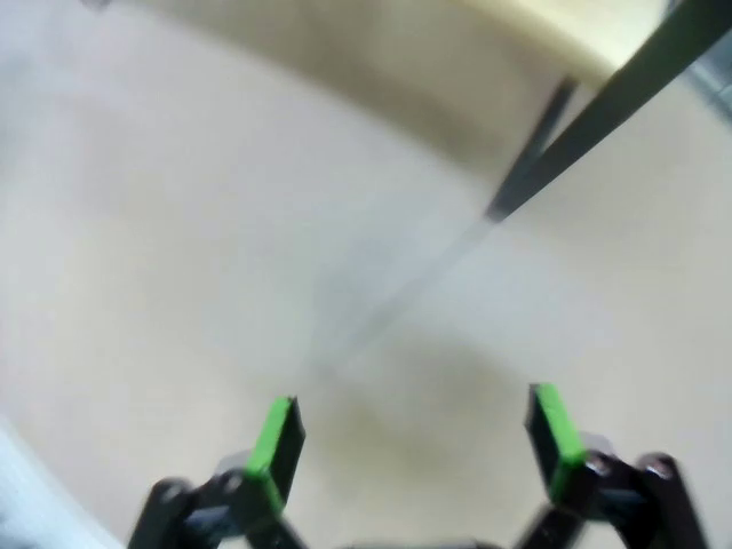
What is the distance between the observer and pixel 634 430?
0.18m

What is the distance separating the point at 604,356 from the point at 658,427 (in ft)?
0.19

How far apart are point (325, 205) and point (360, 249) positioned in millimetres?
29

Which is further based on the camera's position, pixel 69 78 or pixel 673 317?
pixel 69 78

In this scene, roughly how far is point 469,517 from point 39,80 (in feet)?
1.44

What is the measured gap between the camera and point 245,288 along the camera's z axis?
20.7cm

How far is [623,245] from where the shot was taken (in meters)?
0.19

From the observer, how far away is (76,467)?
218 mm

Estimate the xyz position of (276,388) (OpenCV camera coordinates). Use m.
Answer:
(-0.041, 0.052, 0.203)

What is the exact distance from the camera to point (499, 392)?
0.19 m

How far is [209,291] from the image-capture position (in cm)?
20.9

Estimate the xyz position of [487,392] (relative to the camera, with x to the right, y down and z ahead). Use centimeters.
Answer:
(6.3, 5.2, 19.1)

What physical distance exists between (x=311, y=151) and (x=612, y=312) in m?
0.18

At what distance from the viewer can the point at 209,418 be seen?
0.21 metres

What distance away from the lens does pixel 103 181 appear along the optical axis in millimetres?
223

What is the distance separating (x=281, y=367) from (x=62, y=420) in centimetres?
16.9

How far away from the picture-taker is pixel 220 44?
221 mm

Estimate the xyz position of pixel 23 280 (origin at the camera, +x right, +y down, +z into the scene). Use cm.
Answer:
(-23.8, -0.3, 22.9)

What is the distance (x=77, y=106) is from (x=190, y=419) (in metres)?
0.23
